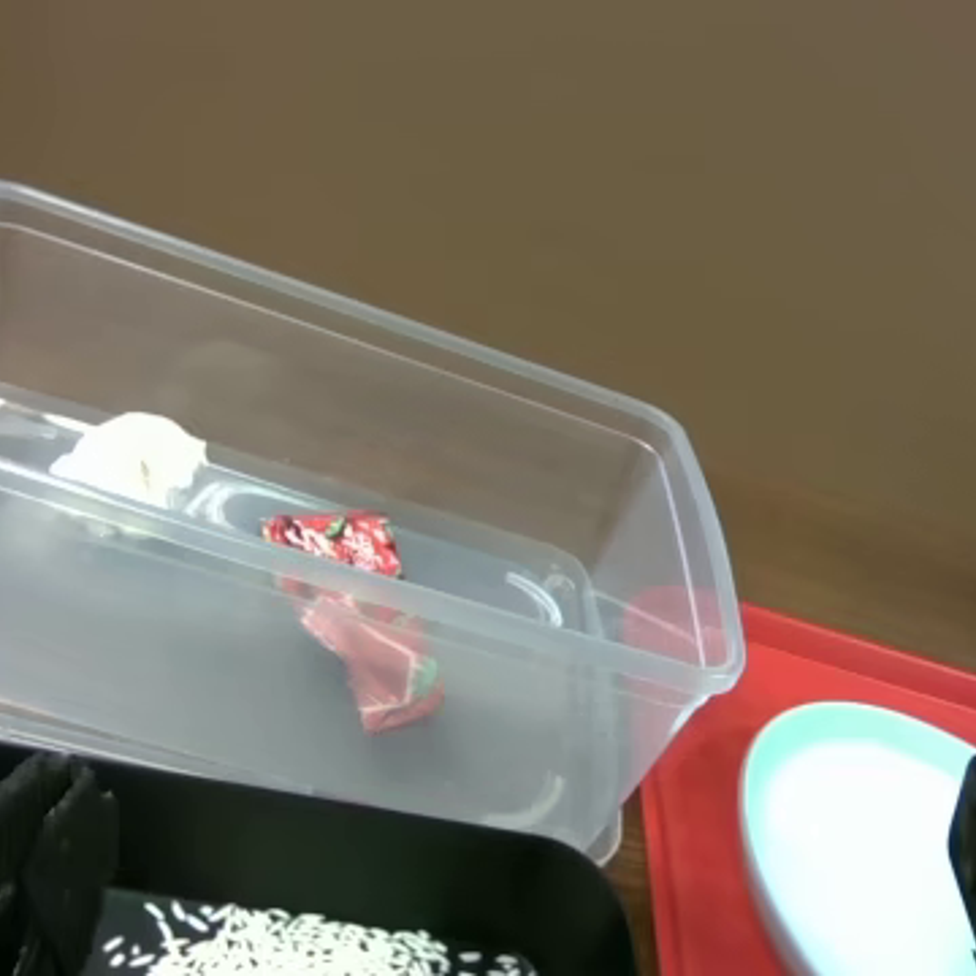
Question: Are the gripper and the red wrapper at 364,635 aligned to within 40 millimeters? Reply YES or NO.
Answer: NO

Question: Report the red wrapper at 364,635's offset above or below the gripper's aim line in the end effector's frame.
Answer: 69 millimeters down

